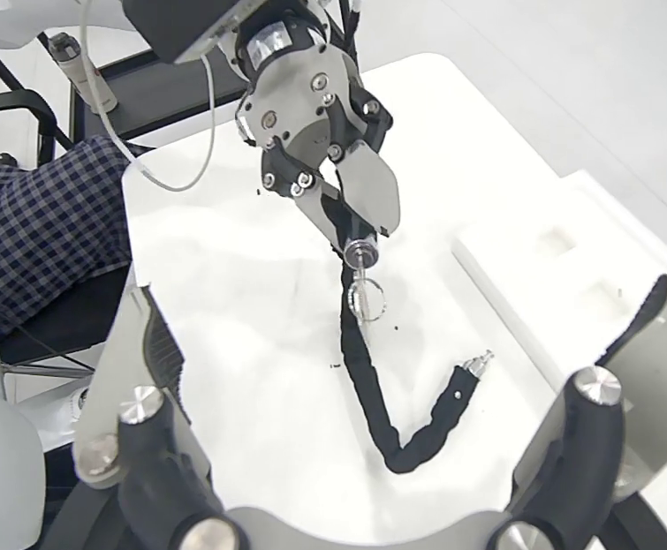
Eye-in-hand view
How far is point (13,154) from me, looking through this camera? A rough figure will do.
~185 centimeters
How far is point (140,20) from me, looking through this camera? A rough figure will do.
~18 centimeters
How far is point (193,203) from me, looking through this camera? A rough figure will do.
~66 centimeters
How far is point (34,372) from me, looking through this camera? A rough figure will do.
~88 centimeters
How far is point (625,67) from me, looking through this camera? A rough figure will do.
~143 centimeters
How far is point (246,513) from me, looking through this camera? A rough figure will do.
~7 centimeters
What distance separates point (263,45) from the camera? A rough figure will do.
~27 centimeters
